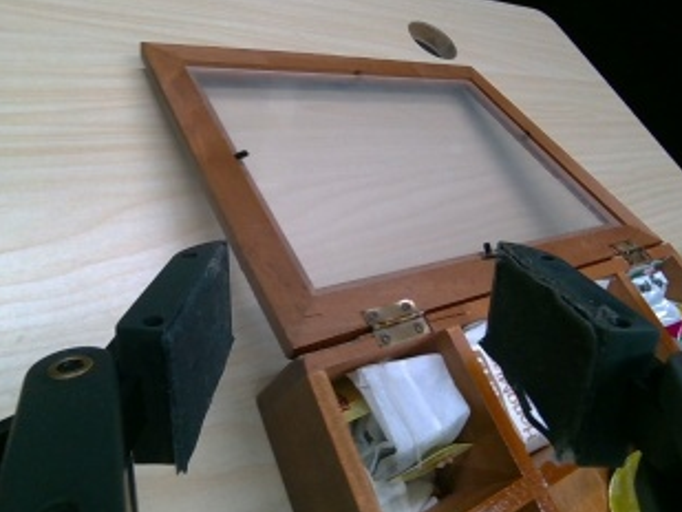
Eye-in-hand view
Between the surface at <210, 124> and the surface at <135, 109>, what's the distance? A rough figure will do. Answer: roughly 5 cm
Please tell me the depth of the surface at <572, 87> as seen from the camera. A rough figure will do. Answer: roughly 50 cm
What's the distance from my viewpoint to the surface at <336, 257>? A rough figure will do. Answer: roughly 25 cm
